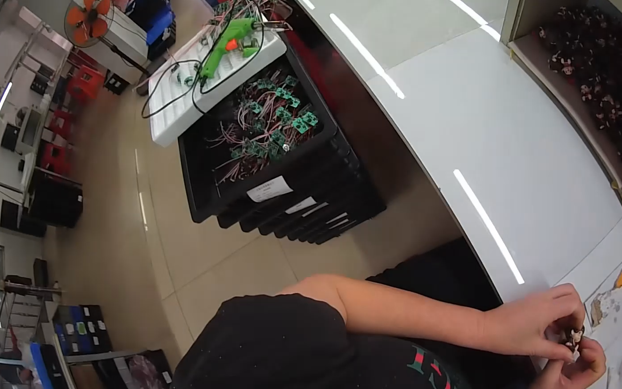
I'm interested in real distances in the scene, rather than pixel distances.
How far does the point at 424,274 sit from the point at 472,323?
17.6 centimetres

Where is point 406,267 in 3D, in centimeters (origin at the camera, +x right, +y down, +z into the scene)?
(17.0, 13.5, 46.5)

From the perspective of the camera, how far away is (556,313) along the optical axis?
0.17 meters

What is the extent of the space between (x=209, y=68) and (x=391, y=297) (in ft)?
1.70

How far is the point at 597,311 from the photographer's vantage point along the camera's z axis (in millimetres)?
179

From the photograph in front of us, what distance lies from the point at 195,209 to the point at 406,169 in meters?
0.75

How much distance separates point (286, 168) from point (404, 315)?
0.29 metres

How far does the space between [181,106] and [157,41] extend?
2147 millimetres

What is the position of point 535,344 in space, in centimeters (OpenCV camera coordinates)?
(22.6, 16.3, 18.1)

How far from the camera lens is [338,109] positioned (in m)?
1.11

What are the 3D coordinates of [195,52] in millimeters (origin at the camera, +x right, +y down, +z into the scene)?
(-297, -342, 568)

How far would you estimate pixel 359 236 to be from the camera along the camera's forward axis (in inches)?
41.15

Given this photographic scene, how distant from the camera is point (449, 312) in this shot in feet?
0.85

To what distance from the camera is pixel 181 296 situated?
1.41m

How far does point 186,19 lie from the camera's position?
189.0 centimetres

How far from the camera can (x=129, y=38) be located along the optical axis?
1.62 m

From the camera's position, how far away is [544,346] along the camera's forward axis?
0.568ft
